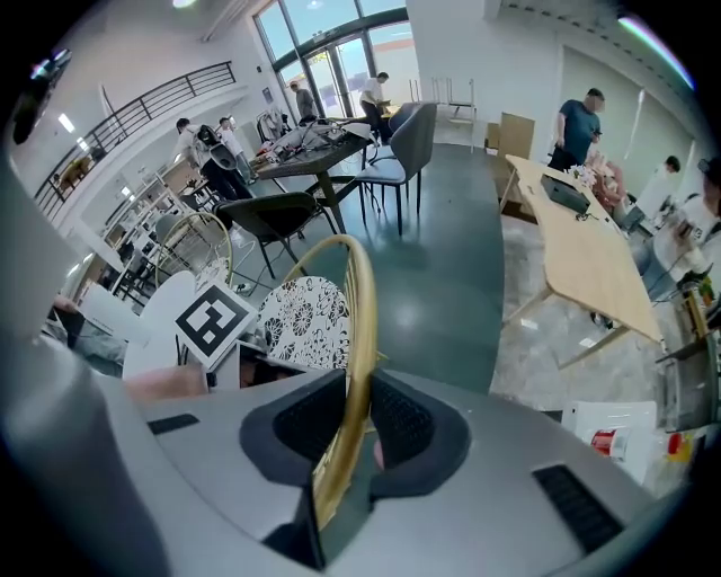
What's the distance from my viewpoint to the spot at (448,207)? I need it in cm.
128.7
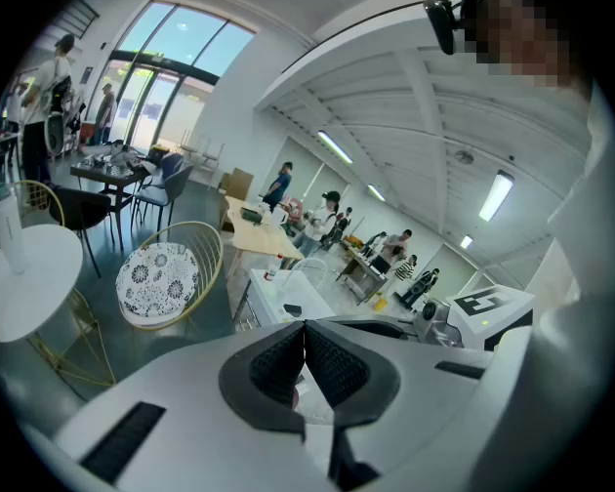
What's the distance from my viewpoint to the spot at (354,134)? I need it in cm.
252.7
